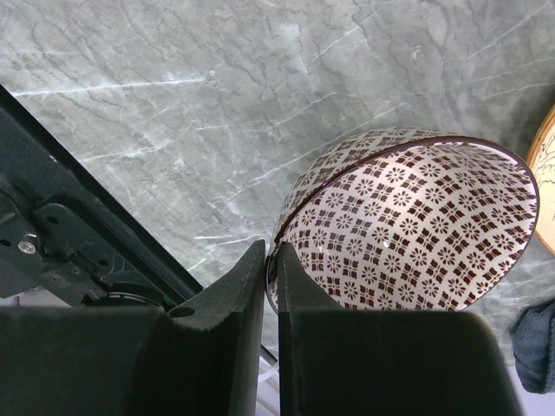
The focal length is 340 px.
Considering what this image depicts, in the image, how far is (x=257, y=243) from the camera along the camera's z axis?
0.140 metres

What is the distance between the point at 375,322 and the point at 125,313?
0.025 metres

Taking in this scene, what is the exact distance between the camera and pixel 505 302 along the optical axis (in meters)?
0.268

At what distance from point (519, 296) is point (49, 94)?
337 millimetres

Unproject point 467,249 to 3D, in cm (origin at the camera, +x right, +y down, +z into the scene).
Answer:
(9.1, 2.1, 16.9)

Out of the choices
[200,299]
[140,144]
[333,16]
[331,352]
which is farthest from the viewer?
[140,144]

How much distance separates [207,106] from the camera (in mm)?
166

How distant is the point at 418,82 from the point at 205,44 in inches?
3.93

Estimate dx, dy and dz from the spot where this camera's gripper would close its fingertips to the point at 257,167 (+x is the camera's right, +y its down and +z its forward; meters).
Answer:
(-0.009, -0.040, 0.039)

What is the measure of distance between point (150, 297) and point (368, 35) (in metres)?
0.205

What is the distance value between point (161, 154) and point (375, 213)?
12.3 centimetres

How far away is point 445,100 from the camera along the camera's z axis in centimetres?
16.6

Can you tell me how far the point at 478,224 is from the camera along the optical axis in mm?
164

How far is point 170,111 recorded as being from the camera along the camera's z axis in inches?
6.58

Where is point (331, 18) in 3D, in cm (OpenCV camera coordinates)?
(2.0, -7.9, 14.3)

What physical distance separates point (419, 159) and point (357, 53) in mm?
62

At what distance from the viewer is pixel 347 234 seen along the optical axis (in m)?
0.199

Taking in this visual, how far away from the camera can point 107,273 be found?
0.229 m

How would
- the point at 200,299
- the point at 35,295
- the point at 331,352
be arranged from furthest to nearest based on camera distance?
the point at 35,295 > the point at 200,299 > the point at 331,352

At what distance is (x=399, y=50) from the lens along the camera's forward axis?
15.2 centimetres

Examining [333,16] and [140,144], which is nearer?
[333,16]

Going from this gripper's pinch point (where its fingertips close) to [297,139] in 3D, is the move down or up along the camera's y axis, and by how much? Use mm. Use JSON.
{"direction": "up", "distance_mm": 53}

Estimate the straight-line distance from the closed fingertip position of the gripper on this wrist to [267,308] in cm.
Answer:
13.2

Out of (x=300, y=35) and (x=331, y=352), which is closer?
(x=331, y=352)

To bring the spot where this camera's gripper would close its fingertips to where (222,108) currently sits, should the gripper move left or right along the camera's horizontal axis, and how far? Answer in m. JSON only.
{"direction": "left", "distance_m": 0.025}

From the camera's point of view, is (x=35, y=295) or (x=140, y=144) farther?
(x=35, y=295)

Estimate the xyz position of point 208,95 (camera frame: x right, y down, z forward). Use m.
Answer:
(-0.036, -0.053, 0.163)
